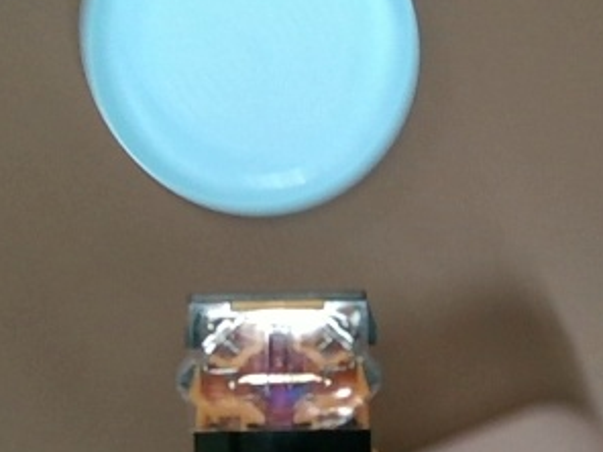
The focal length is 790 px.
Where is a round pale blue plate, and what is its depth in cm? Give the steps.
Position in the image: (249, 41)
Opposite edges: (82, 40), (416, 40)
Size in pixels = 416 − 82 = 334 px
Real size ≈ 18.6 cm
Distance = focal length × real size ÷ size in pixels = 790 × 18.6 ÷ 334 = 44.0 cm
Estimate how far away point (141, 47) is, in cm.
44.9
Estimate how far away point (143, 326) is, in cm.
49.9
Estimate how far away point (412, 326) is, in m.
0.518
